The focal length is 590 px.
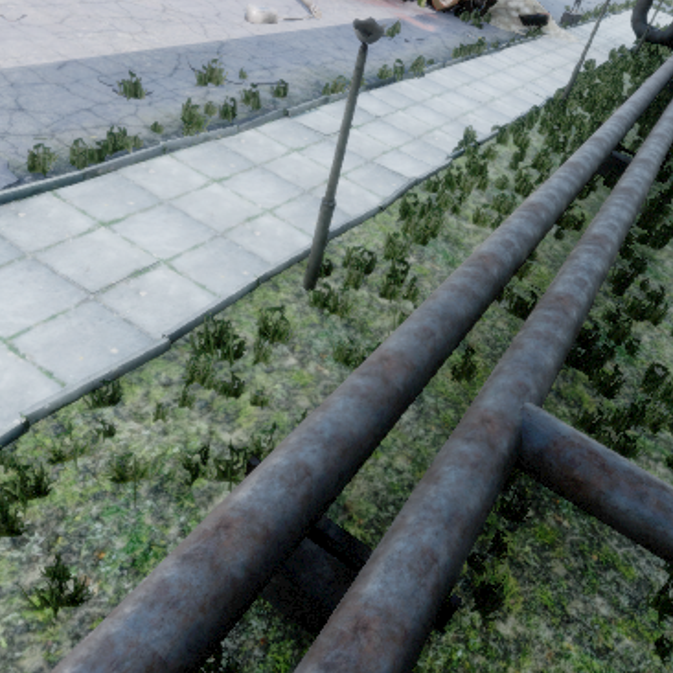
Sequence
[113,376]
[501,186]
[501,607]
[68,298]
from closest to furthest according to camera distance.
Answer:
[501,607] < [113,376] < [68,298] < [501,186]

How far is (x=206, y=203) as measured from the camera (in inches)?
345

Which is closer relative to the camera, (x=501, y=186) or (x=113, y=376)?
(x=113, y=376)

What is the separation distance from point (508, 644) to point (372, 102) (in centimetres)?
1151

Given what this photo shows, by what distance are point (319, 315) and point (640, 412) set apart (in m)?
4.11

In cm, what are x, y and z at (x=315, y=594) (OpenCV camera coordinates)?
(-12, 184, 441)

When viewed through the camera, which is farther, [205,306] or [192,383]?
[205,306]

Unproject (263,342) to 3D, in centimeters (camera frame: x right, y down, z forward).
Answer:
(-73, 5, 641)

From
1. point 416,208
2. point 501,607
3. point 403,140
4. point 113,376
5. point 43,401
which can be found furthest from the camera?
point 403,140

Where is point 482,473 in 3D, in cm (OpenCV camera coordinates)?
(115, 105, 449)

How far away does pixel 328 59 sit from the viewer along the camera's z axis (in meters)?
14.8

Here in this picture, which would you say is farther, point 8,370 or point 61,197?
point 61,197

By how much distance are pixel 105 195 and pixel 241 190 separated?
190 centimetres

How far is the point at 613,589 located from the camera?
541 cm

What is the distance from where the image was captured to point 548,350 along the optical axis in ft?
18.9

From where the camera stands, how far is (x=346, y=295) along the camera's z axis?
736cm

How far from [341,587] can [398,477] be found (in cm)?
160

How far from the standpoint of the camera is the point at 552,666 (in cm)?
482

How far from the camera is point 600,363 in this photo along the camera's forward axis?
7.73m

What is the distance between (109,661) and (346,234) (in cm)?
669

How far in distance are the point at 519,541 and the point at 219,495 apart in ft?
9.30

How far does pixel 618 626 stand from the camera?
5.16 m

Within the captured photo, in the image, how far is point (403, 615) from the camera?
3618mm
